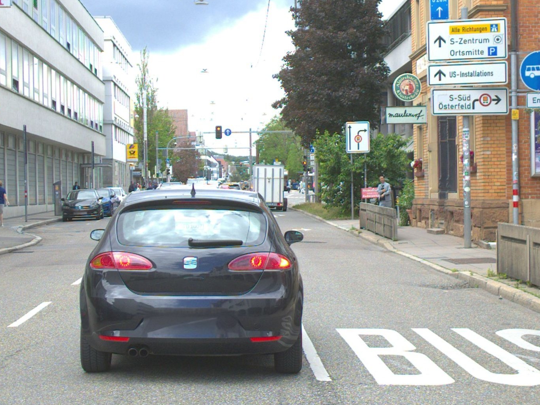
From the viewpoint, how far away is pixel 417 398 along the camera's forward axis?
980 cm

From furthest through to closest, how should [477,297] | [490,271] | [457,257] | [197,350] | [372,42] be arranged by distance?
1. [372,42]
2. [457,257]
3. [490,271]
4. [477,297]
5. [197,350]

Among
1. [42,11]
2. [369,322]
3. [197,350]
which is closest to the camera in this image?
[197,350]

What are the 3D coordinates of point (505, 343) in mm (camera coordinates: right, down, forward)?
(2310, 1372, 13304)

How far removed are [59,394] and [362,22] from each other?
169 ft

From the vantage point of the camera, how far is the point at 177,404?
30.6 feet

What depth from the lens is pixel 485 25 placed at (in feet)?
97.3

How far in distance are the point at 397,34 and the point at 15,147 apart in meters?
18.1

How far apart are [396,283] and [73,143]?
194 ft

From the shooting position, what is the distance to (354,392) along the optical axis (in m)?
10.1

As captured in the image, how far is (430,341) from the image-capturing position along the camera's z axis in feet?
44.0

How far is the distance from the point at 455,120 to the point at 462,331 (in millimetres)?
22705

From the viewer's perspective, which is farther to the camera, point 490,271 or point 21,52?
point 21,52

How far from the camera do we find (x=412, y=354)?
12372 millimetres

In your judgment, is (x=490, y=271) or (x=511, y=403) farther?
(x=490, y=271)

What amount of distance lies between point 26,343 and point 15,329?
4.32 ft

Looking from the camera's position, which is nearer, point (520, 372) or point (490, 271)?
point (520, 372)

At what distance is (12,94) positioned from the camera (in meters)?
55.4

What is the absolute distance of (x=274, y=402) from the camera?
947 centimetres

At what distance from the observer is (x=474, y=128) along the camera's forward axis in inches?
1312

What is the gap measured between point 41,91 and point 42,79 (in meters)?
0.60

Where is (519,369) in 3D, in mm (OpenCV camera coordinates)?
(2100, 1401, 11423)

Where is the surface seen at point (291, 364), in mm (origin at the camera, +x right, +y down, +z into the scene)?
(158, 1196, 10058)
